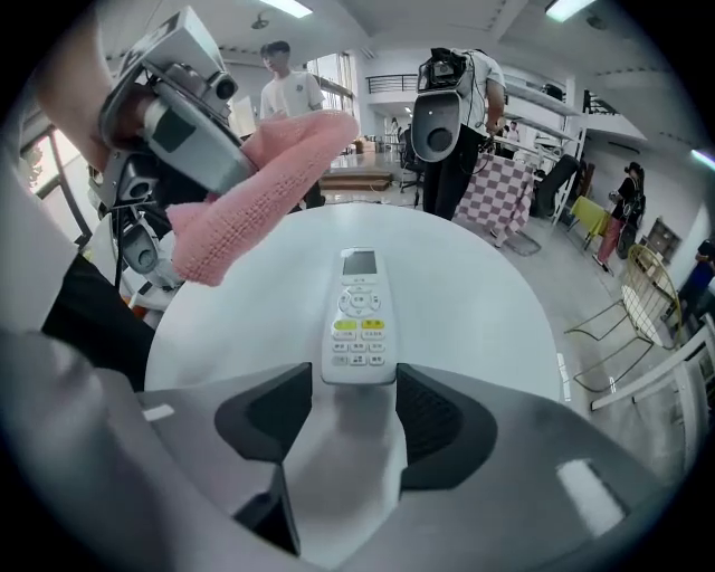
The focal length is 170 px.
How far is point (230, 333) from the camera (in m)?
0.152
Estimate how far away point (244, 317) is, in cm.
16.7
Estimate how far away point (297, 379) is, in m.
0.062
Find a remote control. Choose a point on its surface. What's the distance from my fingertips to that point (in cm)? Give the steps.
Where the fingertips would meet: at (345, 359), depth ≈ 10.7 cm
Remote control: at (358, 318), depth ≈ 12.9 cm
Forward = object depth − fingertip depth = 12.9 − 10.7 = 2.2 cm
Right of the fingertips ≈ 0.9 cm
Down from the fingertips ≈ -2.3 cm
Straight-line distance = √(forward² + right² + down²) = √(2.2² + 0.9² + (-2.3)²) = 3.3 cm
